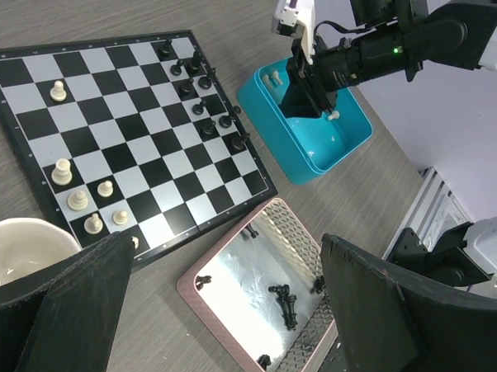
the off-white pawn located at (x=57, y=92) or the white cup closer to end-of-arm tool:
the white cup
fingertip distance (the blue tray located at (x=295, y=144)):
13.9 inches
remaining stroke from the gripper tips to the off-white chessman located at (x=61, y=175):
5.8 inches
the board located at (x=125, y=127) distance from viewpoint:
15.3 inches
